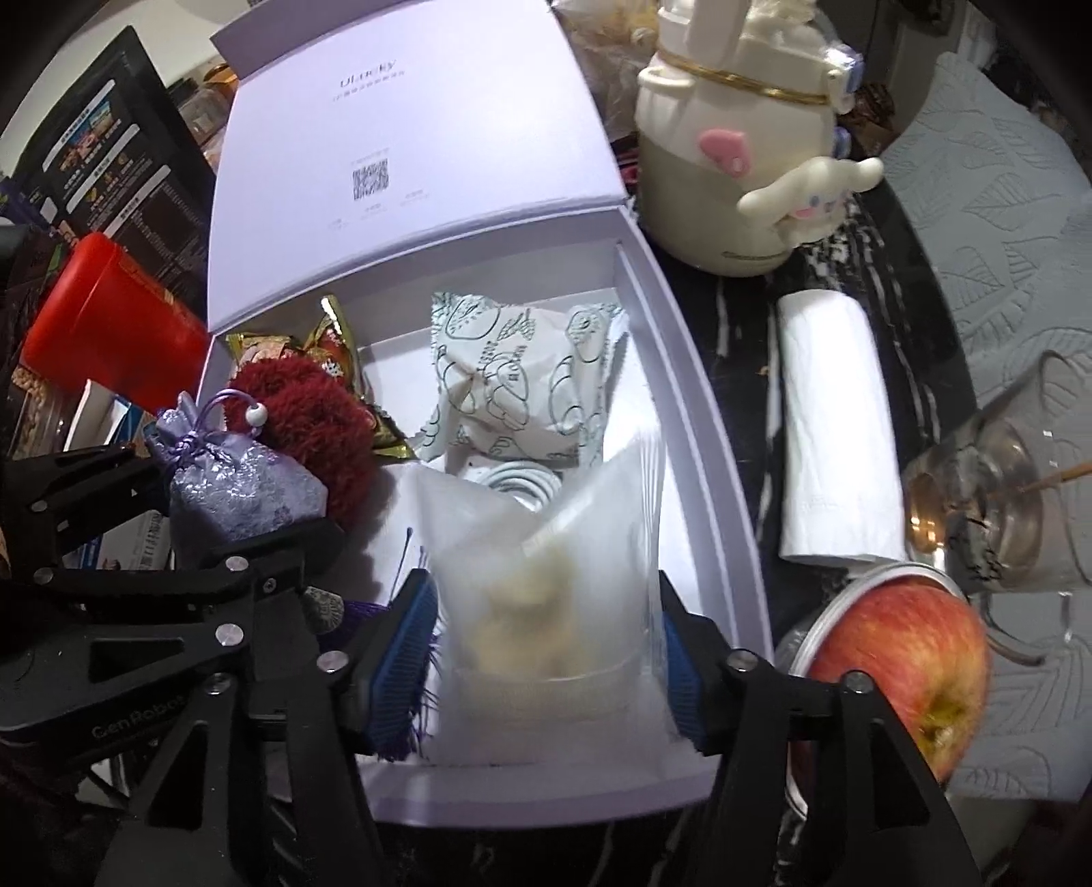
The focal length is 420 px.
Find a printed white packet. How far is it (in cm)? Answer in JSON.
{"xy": [512, 382], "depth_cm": 14.5}
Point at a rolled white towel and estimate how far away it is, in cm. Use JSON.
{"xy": [832, 437], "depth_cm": 14.3}
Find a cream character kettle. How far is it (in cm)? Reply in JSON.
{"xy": [738, 150], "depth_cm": 11.5}
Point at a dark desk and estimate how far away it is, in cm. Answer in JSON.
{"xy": [744, 355], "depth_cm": 18.8}
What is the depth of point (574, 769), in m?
0.132
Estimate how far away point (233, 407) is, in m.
0.118
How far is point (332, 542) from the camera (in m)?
0.135
